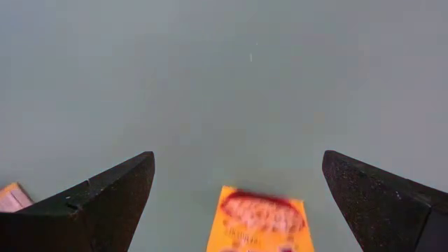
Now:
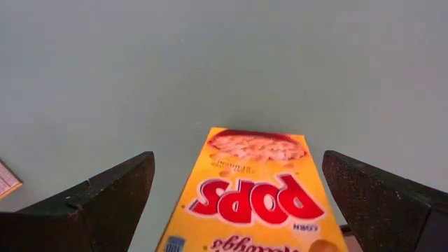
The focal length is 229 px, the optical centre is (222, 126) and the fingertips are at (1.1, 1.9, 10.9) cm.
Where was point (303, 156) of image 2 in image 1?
[301, 228]
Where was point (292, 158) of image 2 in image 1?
[292, 230]
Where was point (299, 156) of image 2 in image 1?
[298, 228]
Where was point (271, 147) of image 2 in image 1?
[274, 215]
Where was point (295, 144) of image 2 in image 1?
[295, 212]
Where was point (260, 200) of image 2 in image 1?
out of view
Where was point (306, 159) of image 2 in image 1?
[304, 232]
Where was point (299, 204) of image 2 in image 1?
out of view
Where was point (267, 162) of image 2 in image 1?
[271, 233]
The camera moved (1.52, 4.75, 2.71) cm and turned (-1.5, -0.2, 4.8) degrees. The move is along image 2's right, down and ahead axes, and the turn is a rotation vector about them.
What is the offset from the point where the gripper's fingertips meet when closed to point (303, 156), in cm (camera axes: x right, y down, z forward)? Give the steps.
Match in image 1: (301, 228)
Lens distortion: small
Without the rotation = (301, 228) rotated by (1.5, 0.2, -4.8) degrees = (309, 214)
Parallax in y = 214 - 156 = 58 px
Pixels from centre = 214 - 126 = 88 px
Depth = (focal length × move down - pixels from centre × move ahead) / parallax = (229 × 4.75 - 88 × 2.71) / 58 = (1087.75 - 238.48) / 58 = 849.27 / 58 = 14.6 cm
Right of the camera = (x - centre x) × depth / focal length = (303 - 222) × 14.6 / 229 = 5.2 cm
Down from the camera = (y - centre y) × depth / focal length = (156 - 126) × 14.6 / 229 = 1.9 cm
Offset = (right, down, depth) - fingertips = (5.2, 1.9, 14.6) - (1.1, 1.9, 10.9) = (4.1, 0.0, 3.7) cm
Is that point where the fingertips would close? no
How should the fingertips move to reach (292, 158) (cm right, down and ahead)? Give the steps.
Match in image 1: (292, 230)
Lens distortion: small
Without the rotation = (292, 230) rotated by (1.5, 0.2, -4.8) degrees = (300, 217)
Parallax in y = 217 - 158 = 59 px
Pixels from centre = 217 - 126 = 91 px
Depth = (focal length × move down - pixels from centre × move ahead) / parallax = (229 × 4.75 - 91 × 2.71) / 59 = (1087.75 - 246.61) / 59 = 841.14 / 59 = 14.3 cm
Right of the camera = (x - centre x) × depth / focal length = (292 - 222) × 14.3 / 229 = 4.4 cm
Down from the camera = (y - centre y) × depth / focal length = (158 - 126) × 14.3 / 229 = 2.0 cm
Offset = (right, down, depth) - fingertips = (4.4, 2.0, 14.3) - (1.1, 1.9, 10.9) = (3.3, 0.1, 3.4) cm
Is that point where the fingertips would close? no
